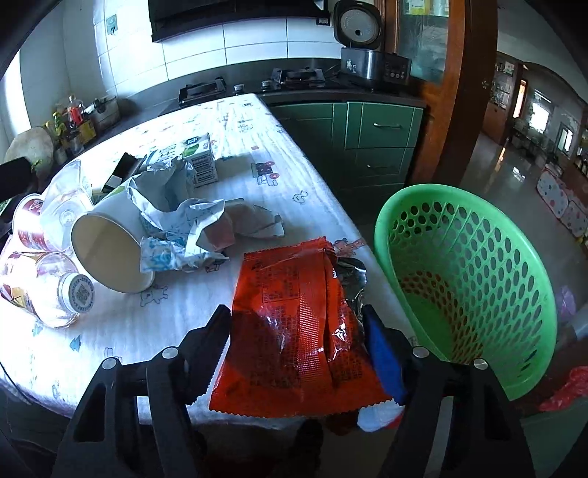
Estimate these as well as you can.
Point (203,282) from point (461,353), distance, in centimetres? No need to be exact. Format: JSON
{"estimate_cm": 41}
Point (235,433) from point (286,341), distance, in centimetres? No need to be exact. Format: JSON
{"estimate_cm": 7}
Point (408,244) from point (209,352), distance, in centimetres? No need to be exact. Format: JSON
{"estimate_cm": 30}
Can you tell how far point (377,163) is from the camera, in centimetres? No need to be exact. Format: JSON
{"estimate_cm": 94}
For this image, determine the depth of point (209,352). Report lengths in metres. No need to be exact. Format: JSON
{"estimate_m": 0.08}
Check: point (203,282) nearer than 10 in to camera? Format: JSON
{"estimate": true}
